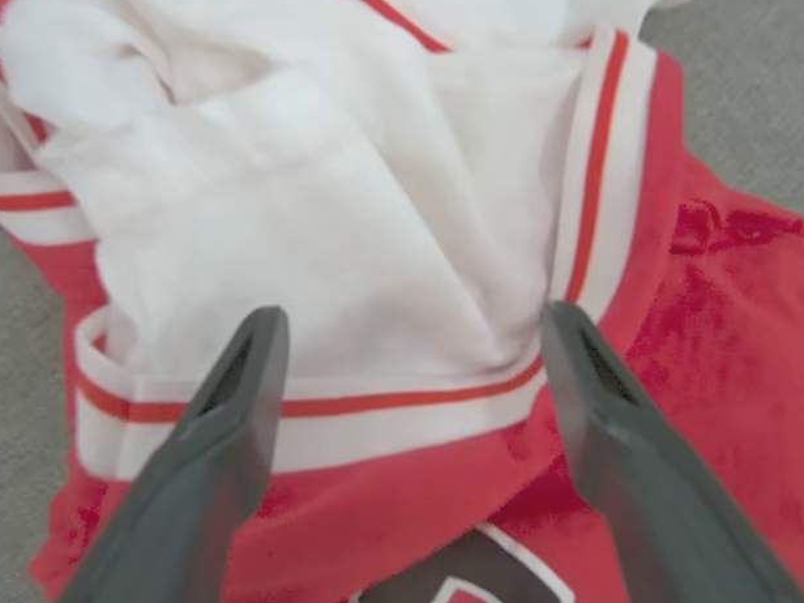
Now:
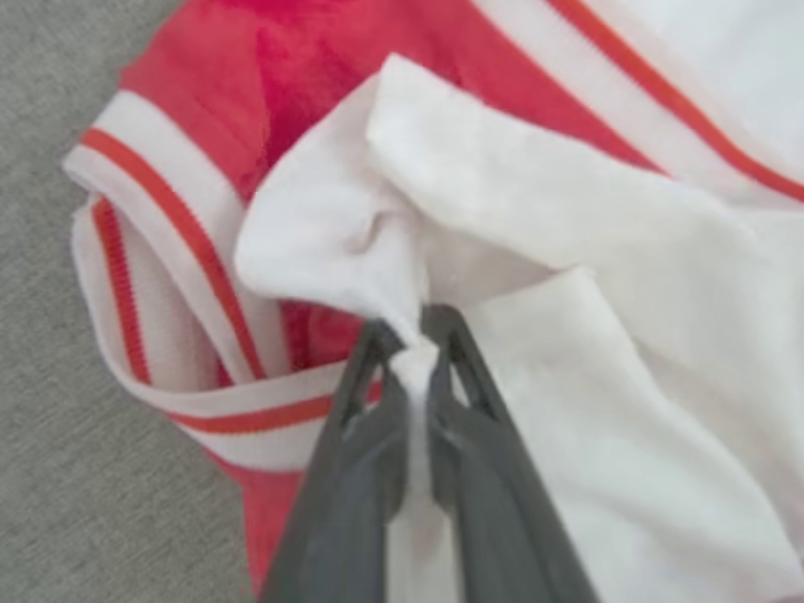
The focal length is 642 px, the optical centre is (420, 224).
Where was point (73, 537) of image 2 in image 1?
out of view
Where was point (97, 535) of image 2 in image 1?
out of view
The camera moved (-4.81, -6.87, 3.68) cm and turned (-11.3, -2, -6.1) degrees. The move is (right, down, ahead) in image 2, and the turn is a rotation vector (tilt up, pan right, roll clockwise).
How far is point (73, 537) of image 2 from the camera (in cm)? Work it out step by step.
In image 1: out of view, so can't triangulate
Depth ≈ 12.5 cm
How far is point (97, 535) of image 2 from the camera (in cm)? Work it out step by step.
In image 1: out of view, so can't triangulate
Depth ≈ 12.6 cm
